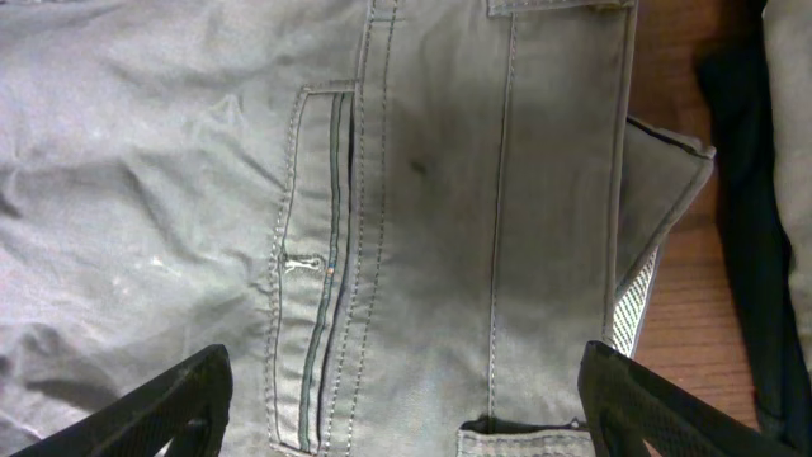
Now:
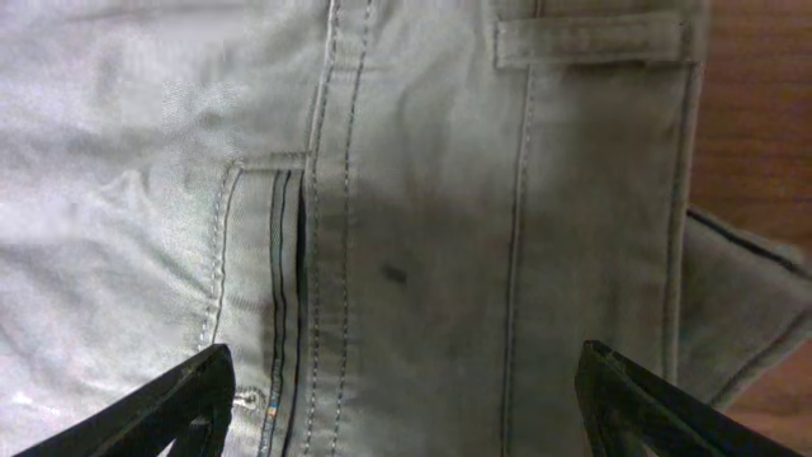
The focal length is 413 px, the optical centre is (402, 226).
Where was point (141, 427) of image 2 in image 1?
on the gripper
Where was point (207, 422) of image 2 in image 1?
on the gripper
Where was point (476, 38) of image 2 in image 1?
out of view
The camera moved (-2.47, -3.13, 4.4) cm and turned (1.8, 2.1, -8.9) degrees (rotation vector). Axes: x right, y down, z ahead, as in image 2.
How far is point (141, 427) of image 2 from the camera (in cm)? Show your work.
In image 1: it moves with the camera, so can't triangulate
Depth by eye ≈ 6.4 cm
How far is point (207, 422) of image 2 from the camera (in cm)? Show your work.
In image 1: it moves with the camera, so can't triangulate
Depth by eye ≈ 8.6 cm
